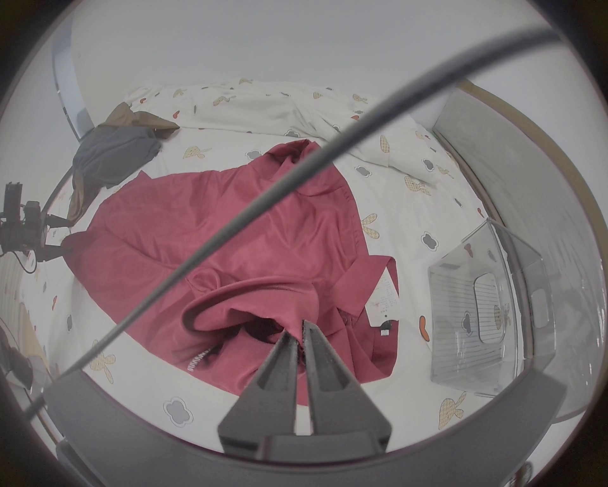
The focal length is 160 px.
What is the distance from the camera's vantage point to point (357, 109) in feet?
1.845

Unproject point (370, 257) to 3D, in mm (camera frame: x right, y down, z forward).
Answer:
(101, 21, 238)

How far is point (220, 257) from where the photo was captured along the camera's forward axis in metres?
0.221

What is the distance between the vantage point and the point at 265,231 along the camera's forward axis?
0.262 meters

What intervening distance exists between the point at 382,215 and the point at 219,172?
34.0cm

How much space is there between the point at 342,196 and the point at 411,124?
52.1 cm

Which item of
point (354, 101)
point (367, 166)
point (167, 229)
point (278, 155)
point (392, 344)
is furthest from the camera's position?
point (354, 101)

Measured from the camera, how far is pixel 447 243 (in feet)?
0.995

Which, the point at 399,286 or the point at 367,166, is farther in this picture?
the point at 367,166

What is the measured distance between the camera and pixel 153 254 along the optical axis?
21.3 centimetres

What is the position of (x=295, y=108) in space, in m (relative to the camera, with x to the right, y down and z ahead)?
(-0.022, -0.393, 0.393)

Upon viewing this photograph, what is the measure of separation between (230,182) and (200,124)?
0.437 metres

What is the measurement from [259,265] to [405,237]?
0.917 feet

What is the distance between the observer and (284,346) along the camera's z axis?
7.0 centimetres

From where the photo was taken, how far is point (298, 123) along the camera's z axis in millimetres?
415

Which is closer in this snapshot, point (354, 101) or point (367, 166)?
point (367, 166)

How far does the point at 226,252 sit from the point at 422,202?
455 mm

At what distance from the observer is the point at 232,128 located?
443 mm

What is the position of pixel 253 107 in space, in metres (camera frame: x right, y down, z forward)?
(-0.158, -0.433, 0.414)

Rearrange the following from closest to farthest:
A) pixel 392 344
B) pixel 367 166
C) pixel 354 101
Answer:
pixel 392 344
pixel 367 166
pixel 354 101

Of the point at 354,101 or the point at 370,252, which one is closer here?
the point at 370,252

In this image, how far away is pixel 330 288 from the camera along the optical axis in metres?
0.226

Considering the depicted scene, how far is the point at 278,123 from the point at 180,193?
13.87 inches
